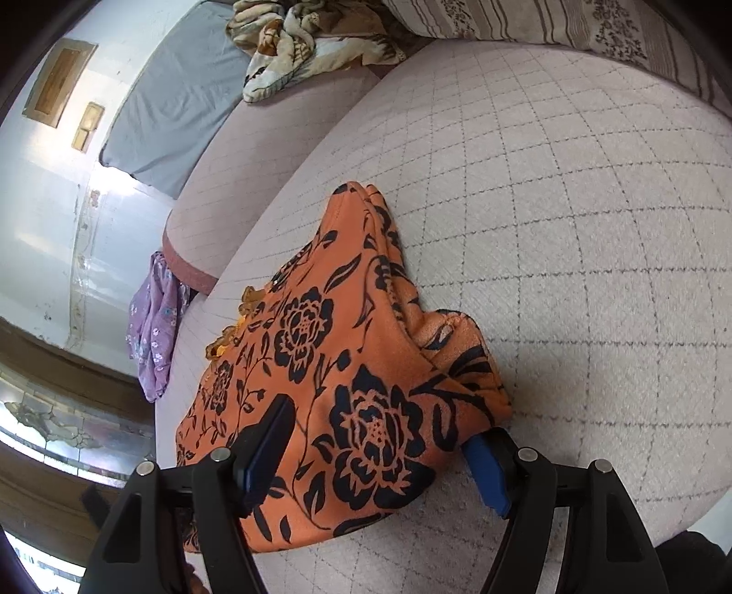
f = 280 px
[request] What distance separates the spot at (x=524, y=482) from the camera?
a. 111 millimeters
b. 63 millimeters
[reply] b
[request] What distance separates the spot at (x=260, y=284) from the camera?
a. 170 millimeters
b. 352 millimeters
[reply] b
[request] What distance separates the spot at (x=197, y=233) from the camera?
a. 77 millimeters
b. 538 millimeters
c. 281 millimeters
d. 147 millimeters
[reply] b
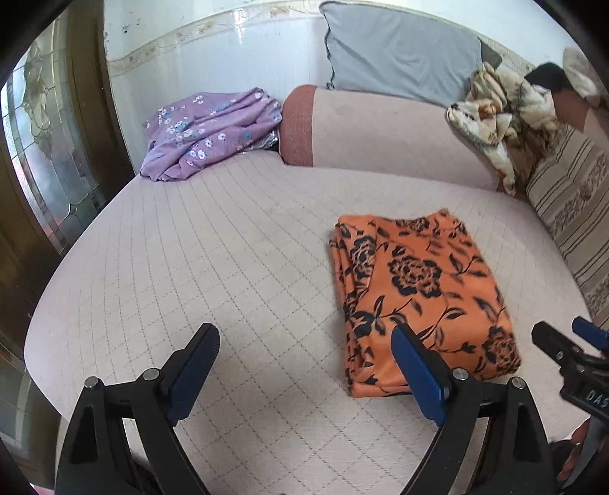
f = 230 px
[request] What distance separates the spot at (x=121, y=180) from the camera?
a. 543 millimeters
b. 805 millimeters
c. 247 millimeters
d. 366 millimeters
[reply] b
[request] What distance separates the spot at (x=293, y=447) from the camera?
a. 165 millimeters
b. 235 millimeters
[reply] a
[request] What distance separates the spot at (x=275, y=314) from the camera?
a. 158 millimeters
b. 271 millimeters
[reply] b
